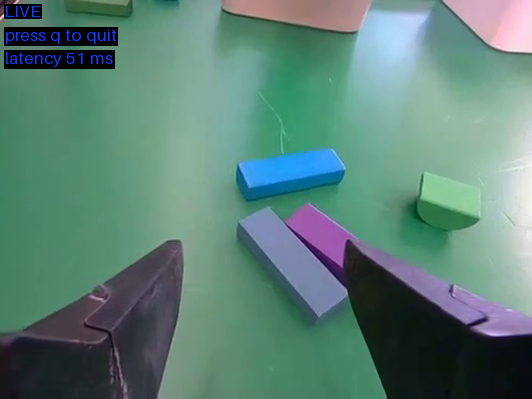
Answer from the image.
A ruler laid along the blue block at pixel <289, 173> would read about 0.08 m.
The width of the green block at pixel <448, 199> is 0.04 m.
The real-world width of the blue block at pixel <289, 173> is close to 0.03 m.
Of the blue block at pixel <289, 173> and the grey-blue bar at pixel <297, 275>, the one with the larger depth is the blue block.
